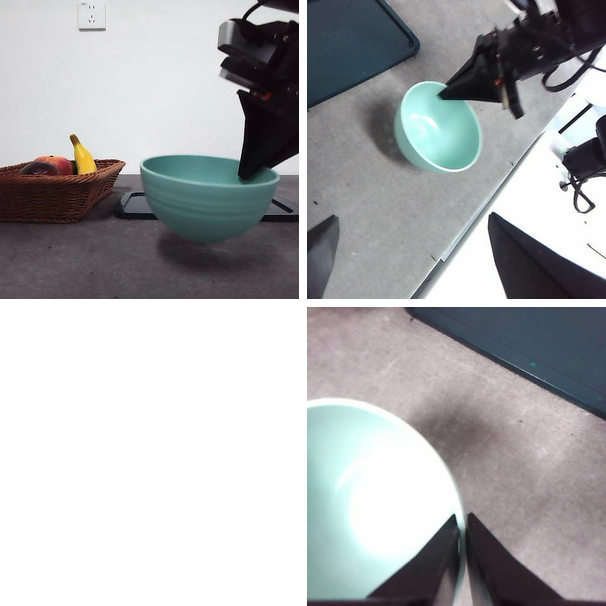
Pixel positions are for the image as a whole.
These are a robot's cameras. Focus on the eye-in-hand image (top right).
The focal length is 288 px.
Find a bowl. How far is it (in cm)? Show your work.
Position in the image: (438, 137)
Edge pixels: (394, 127), (480, 127)
Size in pixels = 480 − 394 = 86 px
Physical size ≈ 11.9 cm
Distance from the camera = focal length × physical size / size in pixels = 288 × 11.9 / 86 = 39.9 cm
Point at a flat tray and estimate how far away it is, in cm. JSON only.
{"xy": [321, 47], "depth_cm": 42.1}
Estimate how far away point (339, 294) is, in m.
0.30
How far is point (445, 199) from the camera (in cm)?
40.5
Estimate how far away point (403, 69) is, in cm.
47.5
